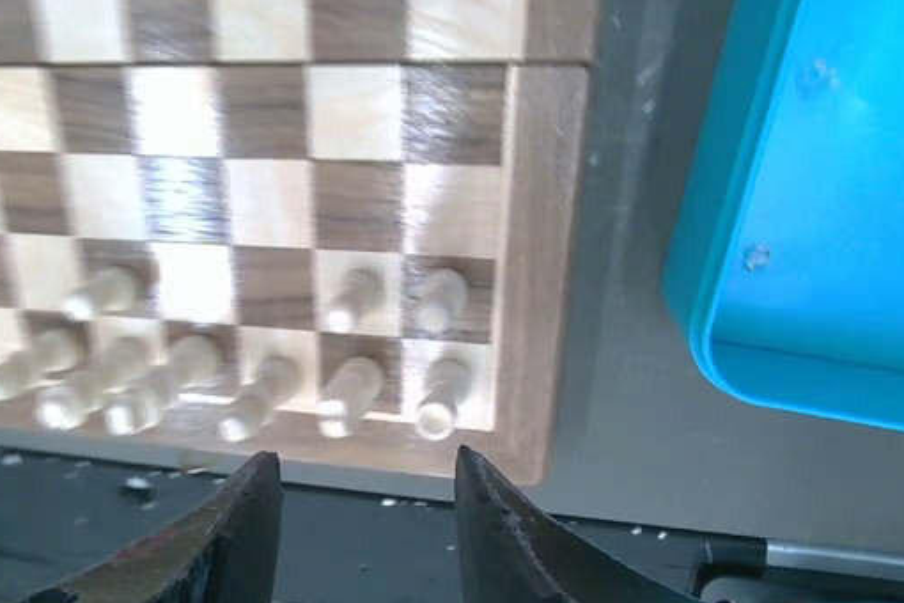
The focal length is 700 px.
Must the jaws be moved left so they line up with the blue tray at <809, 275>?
no
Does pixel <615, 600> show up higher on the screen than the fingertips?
no
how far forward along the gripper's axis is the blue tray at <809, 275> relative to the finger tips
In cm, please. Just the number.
9.0
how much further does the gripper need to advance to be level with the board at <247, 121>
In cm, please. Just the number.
12.6
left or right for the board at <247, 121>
left
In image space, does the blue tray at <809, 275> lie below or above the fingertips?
above
